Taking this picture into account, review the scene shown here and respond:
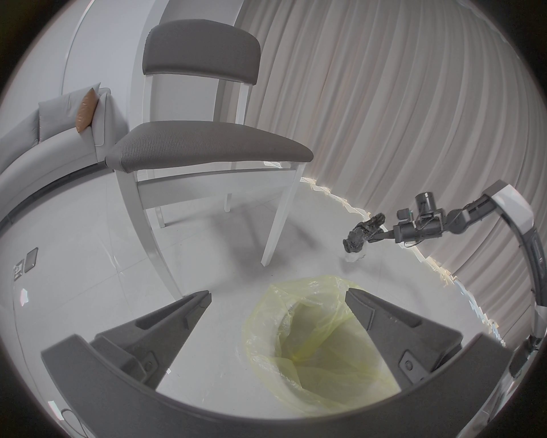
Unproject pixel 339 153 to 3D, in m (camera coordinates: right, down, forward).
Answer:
(0.566, -0.576, 1.155)

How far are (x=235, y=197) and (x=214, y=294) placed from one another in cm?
60.4

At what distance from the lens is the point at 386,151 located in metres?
0.891

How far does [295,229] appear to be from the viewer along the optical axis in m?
0.802

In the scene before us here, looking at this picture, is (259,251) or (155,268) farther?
(259,251)

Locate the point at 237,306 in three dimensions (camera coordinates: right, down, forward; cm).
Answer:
(-11.6, 27.6, 42.1)

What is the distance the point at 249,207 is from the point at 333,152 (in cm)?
87.4

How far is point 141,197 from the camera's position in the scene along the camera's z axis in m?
0.163

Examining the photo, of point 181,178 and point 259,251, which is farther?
point 259,251

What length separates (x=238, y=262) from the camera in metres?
0.551

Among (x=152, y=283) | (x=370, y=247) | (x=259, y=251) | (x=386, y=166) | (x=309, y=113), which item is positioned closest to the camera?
(x=152, y=283)

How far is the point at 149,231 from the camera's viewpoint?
200 millimetres

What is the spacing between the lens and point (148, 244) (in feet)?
0.682

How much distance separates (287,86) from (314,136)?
0.587m

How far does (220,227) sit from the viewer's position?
0.669 metres

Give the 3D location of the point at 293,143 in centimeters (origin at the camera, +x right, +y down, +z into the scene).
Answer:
(4.1, -16.7, 29.8)

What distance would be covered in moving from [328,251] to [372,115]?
3.503 ft

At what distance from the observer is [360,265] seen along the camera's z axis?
70.1 cm

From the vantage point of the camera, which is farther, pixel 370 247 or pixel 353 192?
pixel 353 192

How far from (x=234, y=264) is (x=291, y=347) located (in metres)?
0.345

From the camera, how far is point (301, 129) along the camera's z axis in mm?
1250

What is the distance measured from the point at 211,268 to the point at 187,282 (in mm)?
99

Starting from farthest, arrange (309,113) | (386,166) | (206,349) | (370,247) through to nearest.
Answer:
(309,113) → (386,166) → (370,247) → (206,349)
